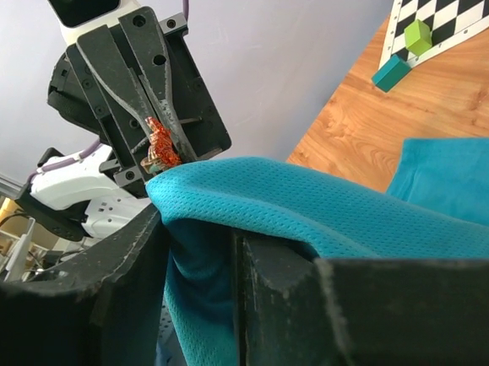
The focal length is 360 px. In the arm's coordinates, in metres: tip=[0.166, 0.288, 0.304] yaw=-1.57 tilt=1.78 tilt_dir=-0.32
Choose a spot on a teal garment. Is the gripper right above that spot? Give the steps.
Teal garment: at (259, 195)
Where the gripper would land: right of the image
Gap right in the image ≈ 0.032 m (measured parallel to the ground, though from here the point appears left of the landing spot)
Gap up in the image ≈ -0.027 m
Image right, in the arm's axes = (cos(yaw), sin(yaw)) = (cos(-1.57), sin(-1.57)) = (0.001, -1.000)
Image up, in the arm's axes = (-sin(yaw), cos(yaw)) = (1.000, 0.001)
Move = gap right · image right + gap up · image up = 0.032 · (0.001, -1.000) + (-0.027) · (1.000, 0.001) = (-0.027, -0.032) m
Target = tip + move = (0.166, 0.288) + (-0.027, -0.032) = (0.139, 0.256) m
Length of the move = √((-0.027)² + (-0.032)²) = 0.042 m
Lined up (within 0.02 m)? 0.042 ≥ 0.02, so no
